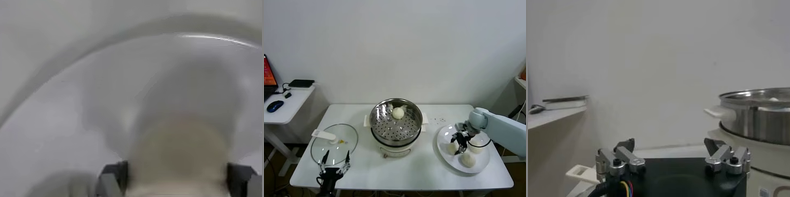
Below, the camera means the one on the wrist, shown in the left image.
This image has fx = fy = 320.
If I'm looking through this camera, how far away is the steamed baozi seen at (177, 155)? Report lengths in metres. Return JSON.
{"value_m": 0.225}
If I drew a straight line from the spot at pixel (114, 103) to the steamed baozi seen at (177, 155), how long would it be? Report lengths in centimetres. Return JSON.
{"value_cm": 5.9}
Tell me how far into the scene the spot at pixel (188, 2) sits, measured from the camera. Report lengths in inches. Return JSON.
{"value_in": 9.9}
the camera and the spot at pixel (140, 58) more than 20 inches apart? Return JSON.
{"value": false}
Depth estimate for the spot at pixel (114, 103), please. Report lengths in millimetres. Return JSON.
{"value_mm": 237}
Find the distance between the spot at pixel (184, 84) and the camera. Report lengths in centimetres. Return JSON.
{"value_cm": 23.3}
